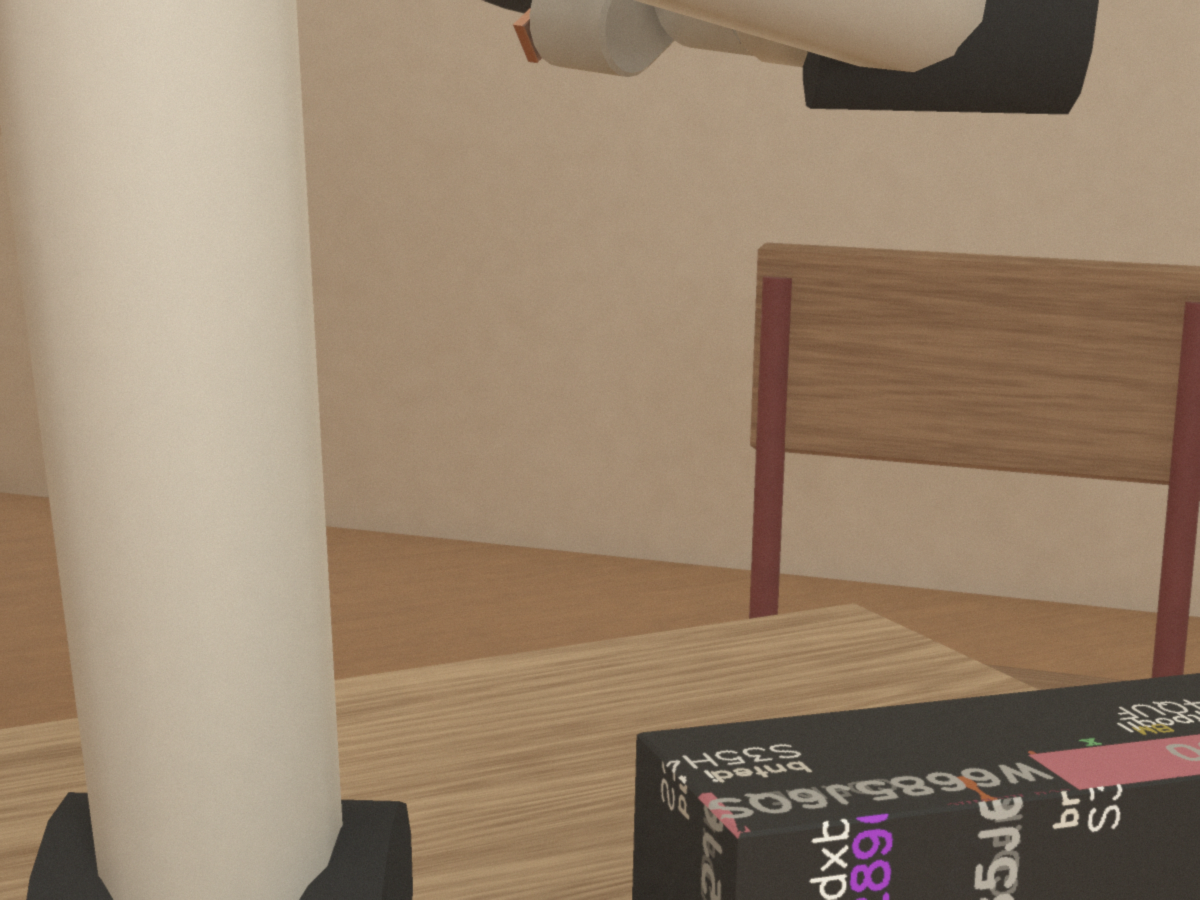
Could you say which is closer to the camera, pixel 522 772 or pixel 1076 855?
pixel 1076 855

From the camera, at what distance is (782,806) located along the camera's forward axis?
0.38m

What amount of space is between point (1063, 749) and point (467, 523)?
3.52 m

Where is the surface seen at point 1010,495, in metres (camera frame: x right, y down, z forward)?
(0.773, 0.086, 3.575)

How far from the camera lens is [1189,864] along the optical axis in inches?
16.05

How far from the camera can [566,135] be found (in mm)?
3685

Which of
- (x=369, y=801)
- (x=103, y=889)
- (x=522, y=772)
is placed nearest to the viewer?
(x=103, y=889)

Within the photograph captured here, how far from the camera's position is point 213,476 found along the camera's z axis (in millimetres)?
412

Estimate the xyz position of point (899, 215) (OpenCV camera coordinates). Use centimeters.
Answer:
(55.7, -43.6, 352.9)

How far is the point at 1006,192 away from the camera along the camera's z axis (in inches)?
136.37

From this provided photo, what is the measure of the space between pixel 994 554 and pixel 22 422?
2.12 meters

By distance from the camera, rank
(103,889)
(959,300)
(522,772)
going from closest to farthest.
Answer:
1. (103,889)
2. (522,772)
3. (959,300)

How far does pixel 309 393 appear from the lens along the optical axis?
16.93 inches

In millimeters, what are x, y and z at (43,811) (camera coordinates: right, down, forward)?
(-244, 158, 831)

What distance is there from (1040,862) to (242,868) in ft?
0.63

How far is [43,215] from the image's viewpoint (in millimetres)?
388

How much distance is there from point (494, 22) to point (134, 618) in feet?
11.06

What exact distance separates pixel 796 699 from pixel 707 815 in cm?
61.4

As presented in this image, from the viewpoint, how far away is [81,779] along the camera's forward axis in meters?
0.87

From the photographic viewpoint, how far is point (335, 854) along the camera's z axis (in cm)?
48.5

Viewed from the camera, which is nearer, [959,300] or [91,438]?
[91,438]

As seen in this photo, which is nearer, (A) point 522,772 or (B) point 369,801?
(B) point 369,801

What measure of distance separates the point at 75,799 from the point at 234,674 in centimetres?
9.8
